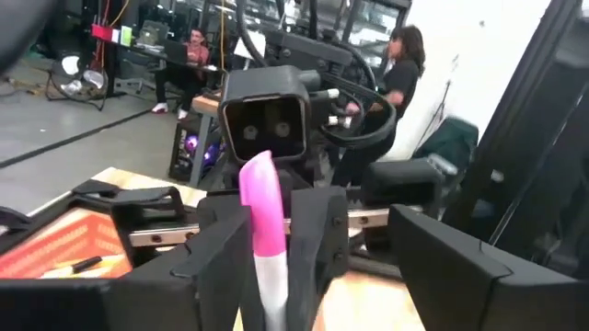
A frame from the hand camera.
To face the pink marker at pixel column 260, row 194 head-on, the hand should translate 2.3 cm left and 0.9 cm up.
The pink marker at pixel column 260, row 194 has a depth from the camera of 10.9 cm.
